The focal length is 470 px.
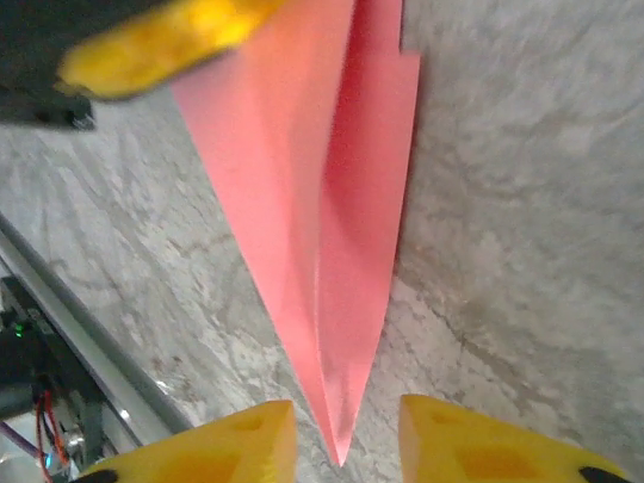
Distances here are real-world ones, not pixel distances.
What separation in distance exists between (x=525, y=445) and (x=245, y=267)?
10.0cm

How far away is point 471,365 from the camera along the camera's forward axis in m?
0.094

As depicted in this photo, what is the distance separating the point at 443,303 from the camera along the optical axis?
97mm

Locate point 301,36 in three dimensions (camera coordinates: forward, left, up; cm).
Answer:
(11.1, 0.5, 4.9)

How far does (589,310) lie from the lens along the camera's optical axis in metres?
0.076

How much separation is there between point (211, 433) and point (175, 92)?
12.2 cm

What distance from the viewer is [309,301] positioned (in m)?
0.123

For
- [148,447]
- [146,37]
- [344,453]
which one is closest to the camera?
[148,447]

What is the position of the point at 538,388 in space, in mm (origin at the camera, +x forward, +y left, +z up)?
(84, -40, -27)

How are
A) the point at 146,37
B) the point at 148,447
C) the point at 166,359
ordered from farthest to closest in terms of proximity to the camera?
the point at 166,359 > the point at 146,37 > the point at 148,447

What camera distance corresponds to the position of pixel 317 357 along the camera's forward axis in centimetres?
12.0

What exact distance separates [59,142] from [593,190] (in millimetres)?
276

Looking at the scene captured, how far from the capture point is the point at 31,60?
0.270 feet

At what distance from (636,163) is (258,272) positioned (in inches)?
4.01

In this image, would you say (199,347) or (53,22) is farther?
(199,347)

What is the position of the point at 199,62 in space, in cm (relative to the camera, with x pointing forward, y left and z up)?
(12.8, 3.3, 4.9)

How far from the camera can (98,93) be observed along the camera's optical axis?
11.4 centimetres

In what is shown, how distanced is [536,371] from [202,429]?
0.060 meters

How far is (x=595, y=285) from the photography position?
0.074 m

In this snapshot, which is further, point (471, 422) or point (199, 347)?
point (199, 347)

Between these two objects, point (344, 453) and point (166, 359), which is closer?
point (344, 453)

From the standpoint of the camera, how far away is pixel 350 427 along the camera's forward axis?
0.395 ft

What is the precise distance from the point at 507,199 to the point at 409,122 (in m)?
0.026
